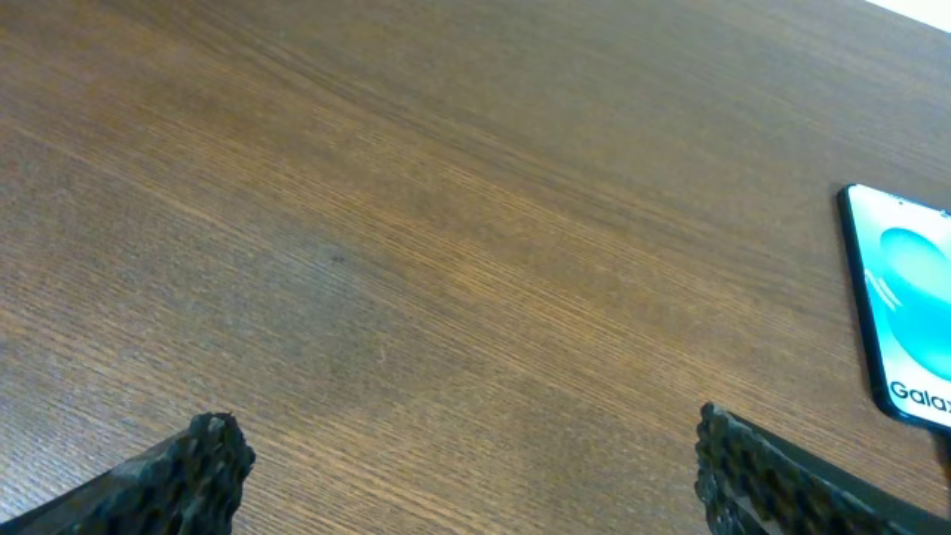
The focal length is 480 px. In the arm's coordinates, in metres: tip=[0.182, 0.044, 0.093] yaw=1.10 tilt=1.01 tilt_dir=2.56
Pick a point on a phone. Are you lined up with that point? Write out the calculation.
Phone: pixel (896, 231)
Where the gripper would land if lowered vertically: (426, 496)
Gap right in the picture ≈ 0.278 m
Gap up in the picture ≈ 0.153 m
Picture right, in the arm's axes = (cos(yaw), sin(yaw)) = (cos(1.10), sin(1.10)) = (0.454, 0.891)
Picture up, in the arm's axes = (-sin(yaw), cos(yaw)) = (-0.891, 0.454)
Move = gap right · picture right + gap up · picture up = 0.278 · (0.454, 0.891) + 0.153 · (-0.891, 0.454) = (-0.010, 0.317) m
New position = tip + move = (0.182, 0.044) + (-0.010, 0.317) = (0.172, 0.361) m
Length of the move = √((-0.010)² + 0.317²) = 0.317 m
Lined up (within 0.02 m)? 0.317 ≥ 0.02, so no
